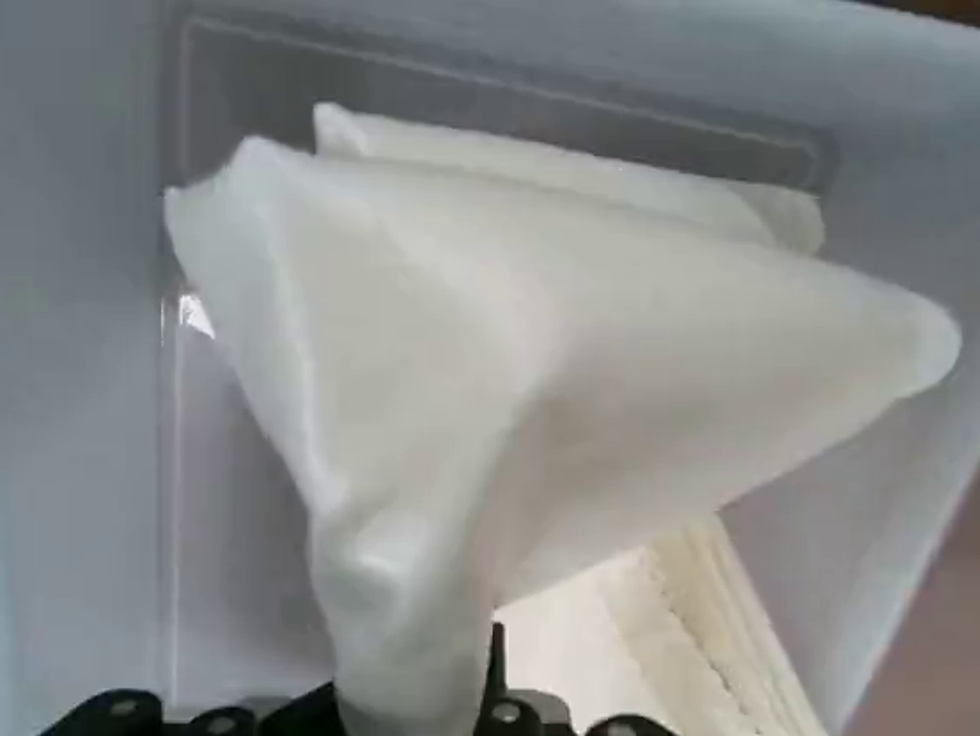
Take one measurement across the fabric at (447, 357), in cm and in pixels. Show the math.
Physical size: about 12.3 cm
Endpoints: (245, 144), (626, 547)
Apparent size = sqrt((626 - 245)^2 + (547 - 144)^2) = 555 px
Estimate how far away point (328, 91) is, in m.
0.22
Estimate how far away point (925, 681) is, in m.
0.31
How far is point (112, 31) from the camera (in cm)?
18.8
